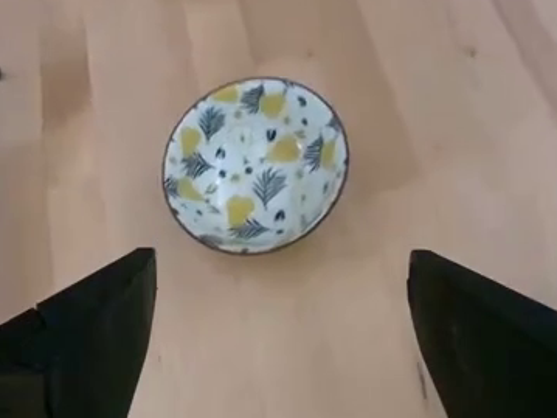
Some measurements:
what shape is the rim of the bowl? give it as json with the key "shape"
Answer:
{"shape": "round"}
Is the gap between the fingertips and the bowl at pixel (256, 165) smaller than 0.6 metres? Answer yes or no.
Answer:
yes
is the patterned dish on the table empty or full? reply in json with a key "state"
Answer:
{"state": "empty"}
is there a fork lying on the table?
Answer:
no, there's no fork in view
